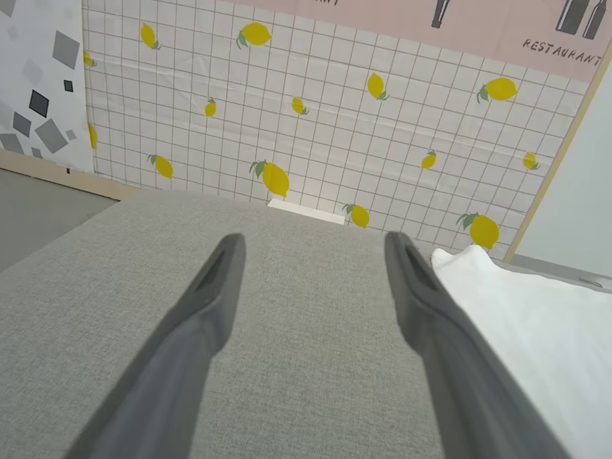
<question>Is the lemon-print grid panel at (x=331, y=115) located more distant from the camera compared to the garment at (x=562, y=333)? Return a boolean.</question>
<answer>True</answer>
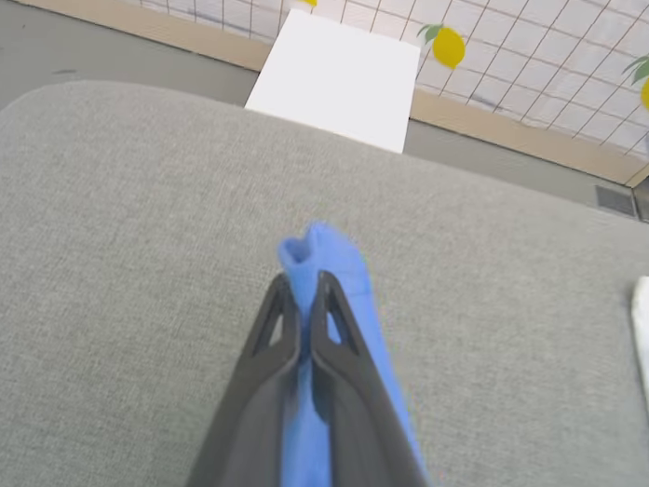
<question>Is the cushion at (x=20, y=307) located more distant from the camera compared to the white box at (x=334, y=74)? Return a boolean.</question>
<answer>False</answer>
